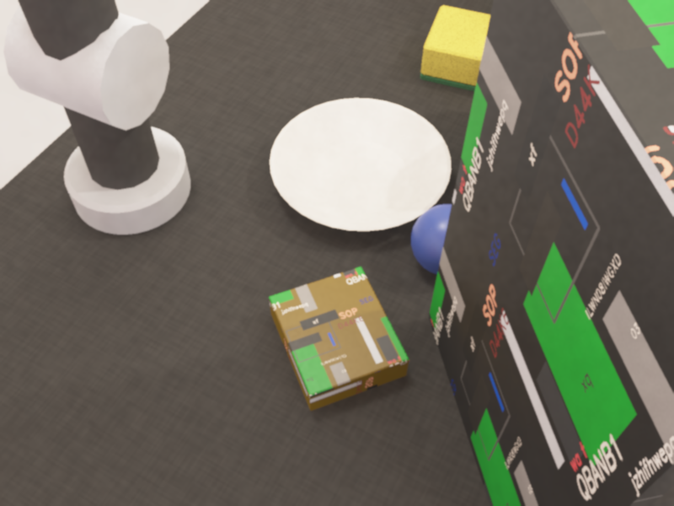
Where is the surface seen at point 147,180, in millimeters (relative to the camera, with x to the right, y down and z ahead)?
(-150, -58, 574)

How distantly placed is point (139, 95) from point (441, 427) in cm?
30.7

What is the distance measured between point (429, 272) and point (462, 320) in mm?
117

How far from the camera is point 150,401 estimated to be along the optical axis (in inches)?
19.70

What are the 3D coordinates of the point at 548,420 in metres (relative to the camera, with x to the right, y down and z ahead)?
(0.099, 0.078, 0.338)

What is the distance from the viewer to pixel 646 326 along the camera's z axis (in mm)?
240

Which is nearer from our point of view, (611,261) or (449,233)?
(611,261)

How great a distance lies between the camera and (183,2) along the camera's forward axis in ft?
6.799

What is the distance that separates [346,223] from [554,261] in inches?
11.12

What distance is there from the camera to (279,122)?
66.4 centimetres

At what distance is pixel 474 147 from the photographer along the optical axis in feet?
1.241

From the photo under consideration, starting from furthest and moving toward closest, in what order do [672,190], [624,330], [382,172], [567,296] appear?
[382,172] → [567,296] → [624,330] → [672,190]

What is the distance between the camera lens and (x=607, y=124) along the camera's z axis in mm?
244

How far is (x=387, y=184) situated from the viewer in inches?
24.19

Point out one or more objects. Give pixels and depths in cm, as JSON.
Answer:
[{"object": "box", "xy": [338, 337], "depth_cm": 50.2}, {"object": "plate", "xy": [360, 164], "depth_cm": 62.8}]

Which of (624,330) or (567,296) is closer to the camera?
(624,330)

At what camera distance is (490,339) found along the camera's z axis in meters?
0.404

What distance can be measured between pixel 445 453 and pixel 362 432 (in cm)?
5.6
